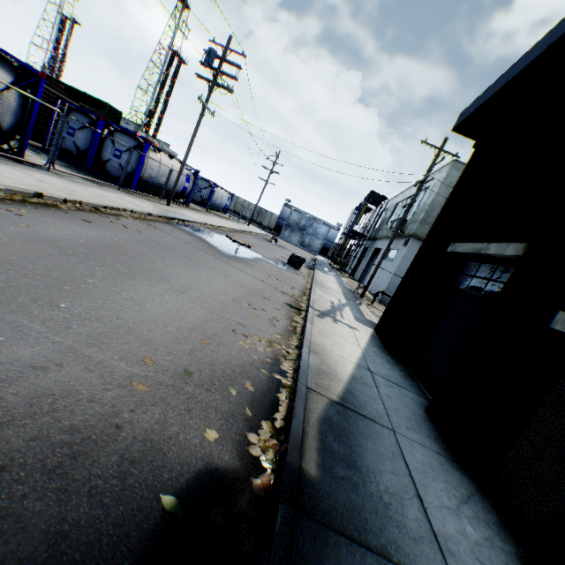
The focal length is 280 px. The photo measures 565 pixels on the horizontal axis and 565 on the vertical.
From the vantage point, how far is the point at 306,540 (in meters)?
1.96

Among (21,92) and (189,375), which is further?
(21,92)

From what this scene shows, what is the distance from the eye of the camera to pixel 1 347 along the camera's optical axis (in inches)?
102

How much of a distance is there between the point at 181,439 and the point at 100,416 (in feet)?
2.30

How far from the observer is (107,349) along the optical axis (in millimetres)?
3186

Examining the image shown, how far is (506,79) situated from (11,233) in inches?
347

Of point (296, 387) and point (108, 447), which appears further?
point (296, 387)

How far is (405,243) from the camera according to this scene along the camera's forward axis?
62.2 ft

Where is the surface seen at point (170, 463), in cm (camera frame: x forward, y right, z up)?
(227, -90, -145)

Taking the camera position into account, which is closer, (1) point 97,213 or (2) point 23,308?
(2) point 23,308

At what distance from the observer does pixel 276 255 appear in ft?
67.5

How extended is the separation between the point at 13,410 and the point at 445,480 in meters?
4.36

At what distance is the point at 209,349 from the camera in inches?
164

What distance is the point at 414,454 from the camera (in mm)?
3588

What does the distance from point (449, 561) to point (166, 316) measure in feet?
14.0

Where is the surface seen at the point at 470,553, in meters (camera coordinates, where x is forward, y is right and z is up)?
(2.49, 1.66, -2.39)

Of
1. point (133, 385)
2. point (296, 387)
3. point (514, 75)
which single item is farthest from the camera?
point (514, 75)

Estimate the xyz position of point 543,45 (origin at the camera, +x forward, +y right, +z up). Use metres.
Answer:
(3.99, 3.68, 3.35)

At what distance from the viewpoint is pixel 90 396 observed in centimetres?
251

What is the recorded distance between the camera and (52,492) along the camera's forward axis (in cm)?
175

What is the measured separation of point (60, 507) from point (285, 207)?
53.9m

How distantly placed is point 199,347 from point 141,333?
2.58 feet

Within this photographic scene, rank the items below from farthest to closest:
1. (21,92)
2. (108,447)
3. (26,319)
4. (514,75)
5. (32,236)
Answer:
(21,92) > (32,236) > (514,75) > (26,319) > (108,447)
